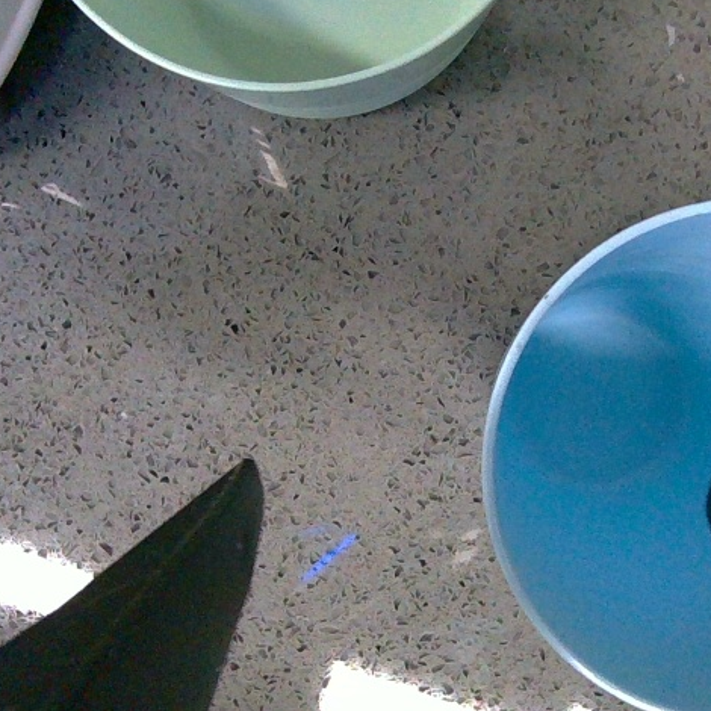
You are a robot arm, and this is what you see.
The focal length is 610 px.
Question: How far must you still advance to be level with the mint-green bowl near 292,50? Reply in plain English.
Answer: The forward distance from the fingertips along the approach axis to the mint-green bowl near 292,50 is 11.3 cm.

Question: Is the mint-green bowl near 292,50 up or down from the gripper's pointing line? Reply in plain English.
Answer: In gripper coordinates, pointing straight at the mint-green bowl near 292,50 requires the gripper to move up.

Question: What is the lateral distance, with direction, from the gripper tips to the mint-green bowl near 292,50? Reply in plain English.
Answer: To be in line with the mint-green bowl near 292,50, the fingertips should slide 4.7 cm left.

